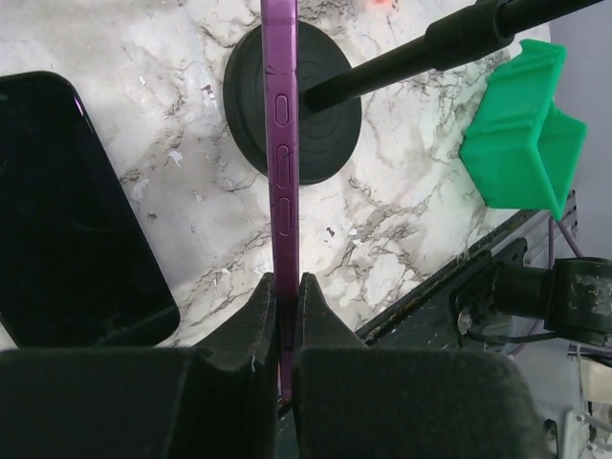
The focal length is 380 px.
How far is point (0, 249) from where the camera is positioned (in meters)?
0.163

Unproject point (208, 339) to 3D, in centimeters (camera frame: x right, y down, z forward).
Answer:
(-2.2, 2.4, 8.4)

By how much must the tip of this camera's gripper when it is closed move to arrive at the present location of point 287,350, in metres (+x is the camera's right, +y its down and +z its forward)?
(0.000, 0.018, -0.031)

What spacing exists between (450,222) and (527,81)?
6.76 inches

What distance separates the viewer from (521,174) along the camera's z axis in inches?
15.19

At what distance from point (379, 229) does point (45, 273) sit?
24.9cm

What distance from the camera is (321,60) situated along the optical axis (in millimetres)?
260

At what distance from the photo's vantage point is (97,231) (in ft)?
0.612

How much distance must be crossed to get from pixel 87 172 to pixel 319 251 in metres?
0.167

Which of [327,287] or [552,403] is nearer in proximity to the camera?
[327,287]

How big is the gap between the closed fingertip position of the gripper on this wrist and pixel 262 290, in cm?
2.9

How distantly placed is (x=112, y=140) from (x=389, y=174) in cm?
23.0

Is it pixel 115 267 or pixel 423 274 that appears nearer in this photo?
pixel 115 267

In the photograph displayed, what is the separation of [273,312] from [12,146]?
0.147 meters

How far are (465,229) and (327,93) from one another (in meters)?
0.277

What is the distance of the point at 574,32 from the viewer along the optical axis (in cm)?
56.5

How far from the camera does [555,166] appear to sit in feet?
1.447

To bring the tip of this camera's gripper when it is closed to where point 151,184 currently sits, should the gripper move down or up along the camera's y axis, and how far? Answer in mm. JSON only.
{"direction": "up", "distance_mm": 47}

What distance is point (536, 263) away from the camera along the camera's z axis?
57.2 centimetres

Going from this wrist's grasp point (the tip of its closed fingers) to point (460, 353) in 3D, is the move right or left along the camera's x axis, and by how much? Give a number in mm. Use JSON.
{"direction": "right", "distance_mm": 21}

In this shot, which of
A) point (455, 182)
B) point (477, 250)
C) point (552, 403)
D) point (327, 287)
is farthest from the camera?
point (552, 403)

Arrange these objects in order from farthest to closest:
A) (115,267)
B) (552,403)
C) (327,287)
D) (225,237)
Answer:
(552,403) → (327,287) → (225,237) → (115,267)

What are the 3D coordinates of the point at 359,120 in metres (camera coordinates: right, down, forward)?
(0.039, -0.088, 0.290)

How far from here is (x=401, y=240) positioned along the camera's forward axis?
1.177 feet

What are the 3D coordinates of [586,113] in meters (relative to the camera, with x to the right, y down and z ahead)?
(0.443, -0.193, 0.592)

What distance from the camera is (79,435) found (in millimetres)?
30
